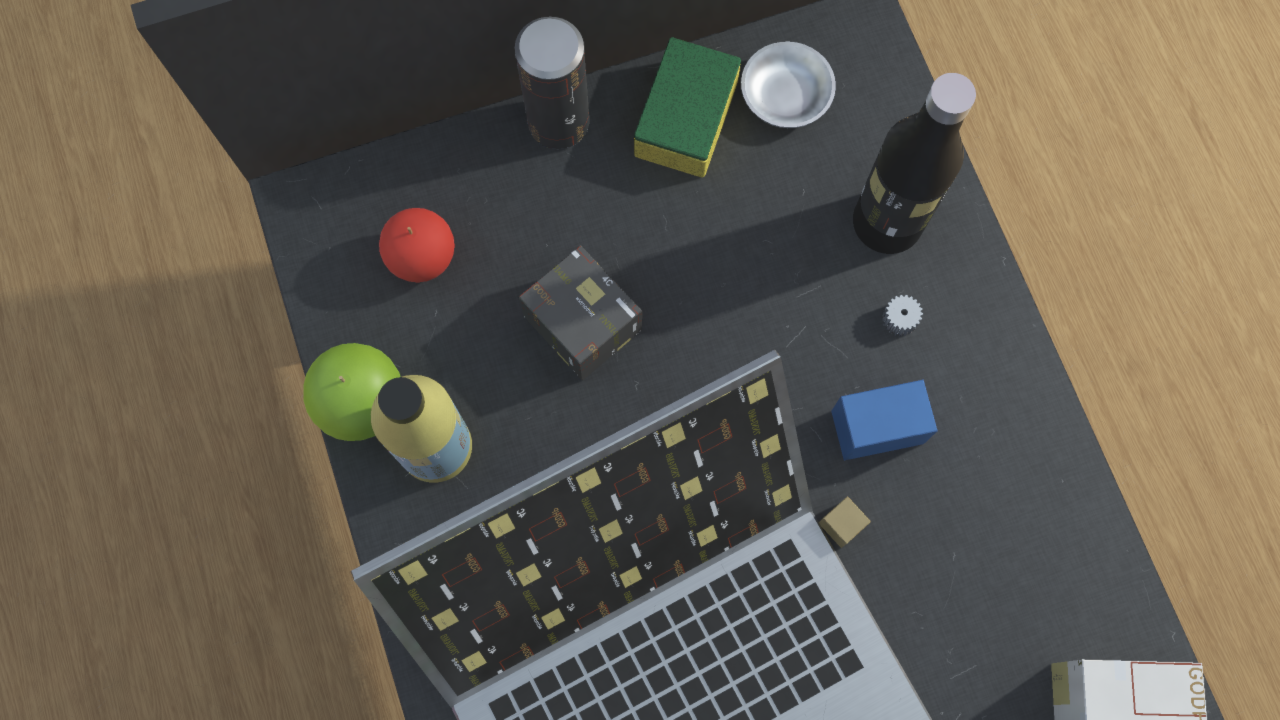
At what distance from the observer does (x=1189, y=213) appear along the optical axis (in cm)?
174.5

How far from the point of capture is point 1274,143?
1.773 meters

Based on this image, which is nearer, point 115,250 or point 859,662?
point 859,662

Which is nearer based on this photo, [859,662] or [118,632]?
[859,662]

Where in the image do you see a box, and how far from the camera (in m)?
(581, 312), 1.007 m

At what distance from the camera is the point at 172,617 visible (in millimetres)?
1597

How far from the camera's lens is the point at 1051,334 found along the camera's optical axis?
1699 mm

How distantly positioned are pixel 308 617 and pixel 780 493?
84.2 cm

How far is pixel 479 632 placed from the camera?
0.920m

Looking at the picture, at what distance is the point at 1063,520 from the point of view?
3.342 ft

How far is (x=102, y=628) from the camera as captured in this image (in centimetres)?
159.3

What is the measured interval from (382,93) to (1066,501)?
65.8 cm

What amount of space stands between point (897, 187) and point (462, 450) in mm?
386

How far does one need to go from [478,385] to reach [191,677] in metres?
0.771

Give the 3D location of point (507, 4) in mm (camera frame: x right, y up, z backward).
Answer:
(-106, 285, -1031)

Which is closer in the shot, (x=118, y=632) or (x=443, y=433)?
(x=443, y=433)

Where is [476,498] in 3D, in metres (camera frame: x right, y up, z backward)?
(-0.130, -0.110, -1.022)

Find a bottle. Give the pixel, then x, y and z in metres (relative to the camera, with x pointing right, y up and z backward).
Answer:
[421,428], at (-0.153, -0.048, -0.900)

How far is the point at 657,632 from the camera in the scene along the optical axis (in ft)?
3.220
